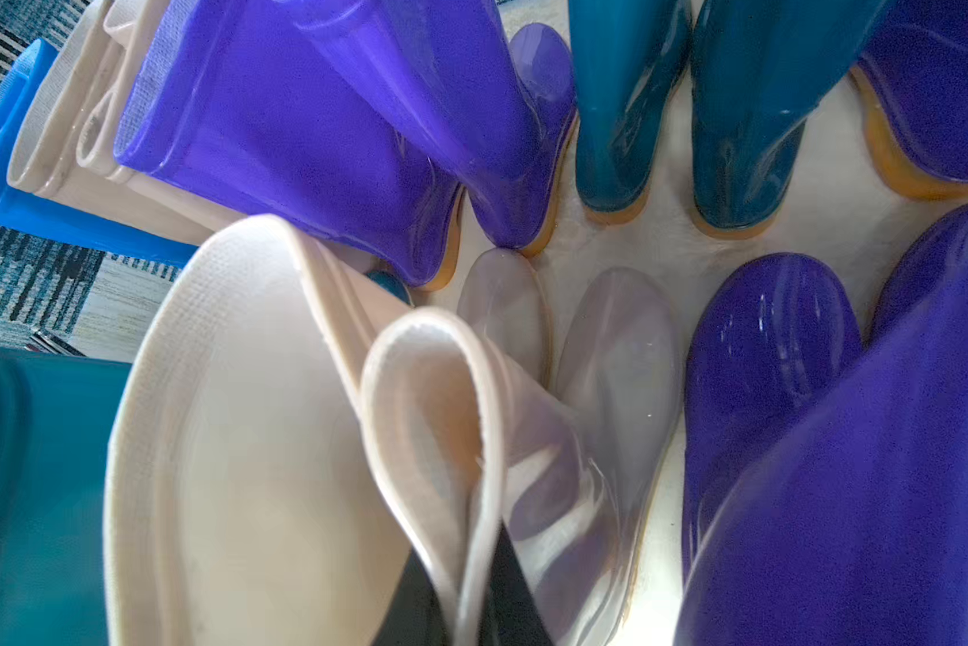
the back teal boot at (626, 3) lateral position vs fingertips: Right by 7 cm.
the back teal boot at (626, 3) offset from the fingertips along pointing direction: 13 cm.
the back teal boot at (626, 3) up/down from approach axis (gripper frame): Up by 12 cm.
